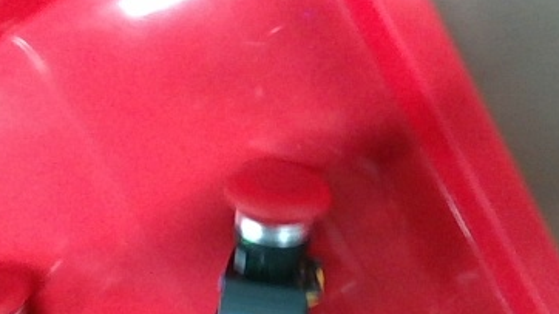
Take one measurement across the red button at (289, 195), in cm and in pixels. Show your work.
Real size ≈ 3.9 cm
Edge pixels: (228, 182), (328, 204)
Size in the image = √((328 - 228)² + (204 - 182)²) = 102 px
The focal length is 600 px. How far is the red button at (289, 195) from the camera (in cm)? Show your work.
Distance = focal length · real size / size in the image = 600 · 3.9 / 102 = 22.9 cm
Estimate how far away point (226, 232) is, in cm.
25.2
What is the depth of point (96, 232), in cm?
26.0
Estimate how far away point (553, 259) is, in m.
0.208
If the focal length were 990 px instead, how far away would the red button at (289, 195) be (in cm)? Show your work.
Distance = focal length · real size / size in the image = 990 · 3.9 / 102 = 37.9 cm
